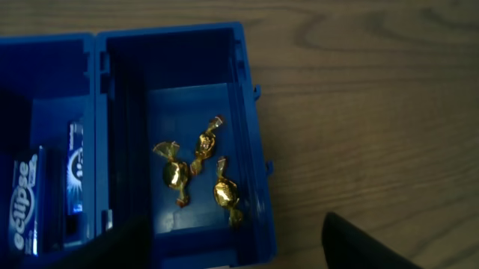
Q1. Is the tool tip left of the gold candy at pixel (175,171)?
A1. no

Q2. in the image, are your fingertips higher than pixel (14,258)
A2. yes

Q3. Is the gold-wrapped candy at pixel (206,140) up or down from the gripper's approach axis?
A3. down

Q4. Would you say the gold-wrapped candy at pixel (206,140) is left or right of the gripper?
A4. left

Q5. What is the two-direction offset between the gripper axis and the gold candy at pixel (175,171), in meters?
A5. left 0.056 m, down 0.052 m

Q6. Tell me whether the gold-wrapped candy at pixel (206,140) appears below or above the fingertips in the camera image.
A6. above

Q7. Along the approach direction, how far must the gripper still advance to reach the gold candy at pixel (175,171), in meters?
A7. 0.097 m

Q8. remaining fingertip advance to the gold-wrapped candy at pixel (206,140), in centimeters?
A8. 11.8 cm

